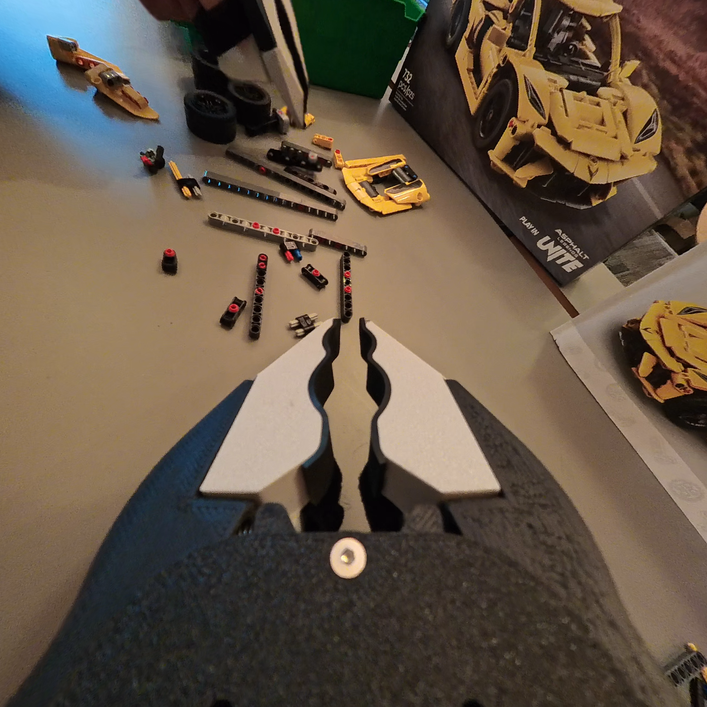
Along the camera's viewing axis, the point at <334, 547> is 5.1 cm out.
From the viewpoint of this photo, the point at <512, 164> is 36.6 cm away.
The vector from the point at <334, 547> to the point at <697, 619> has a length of 34.4 cm.
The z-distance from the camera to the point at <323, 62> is 38.3 cm.
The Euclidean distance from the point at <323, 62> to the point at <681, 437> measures 56.5 cm.
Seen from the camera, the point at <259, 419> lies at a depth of 8.1 cm.
